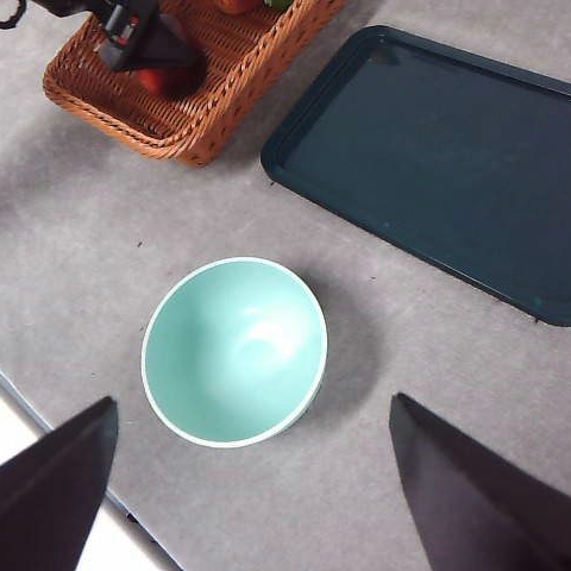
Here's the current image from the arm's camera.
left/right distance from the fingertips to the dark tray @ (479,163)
right 16.0 cm
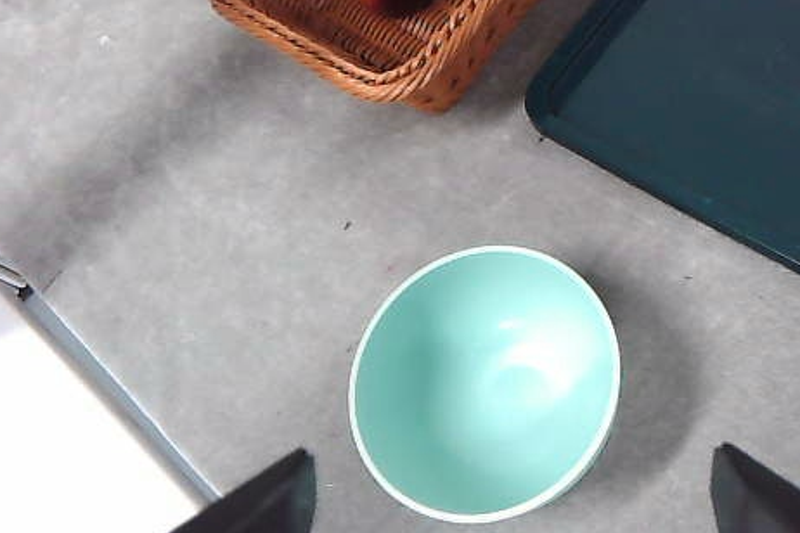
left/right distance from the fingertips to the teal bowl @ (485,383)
left 1.3 cm
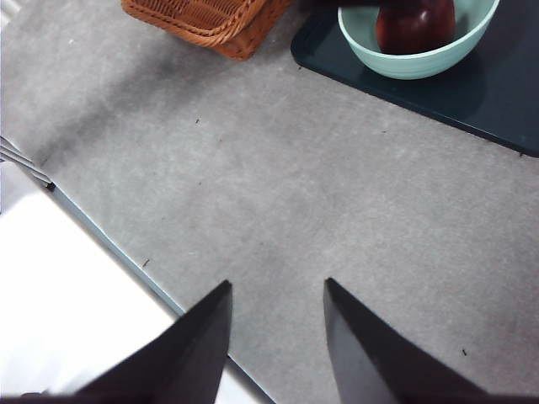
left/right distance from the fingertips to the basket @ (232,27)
left 4.1 cm
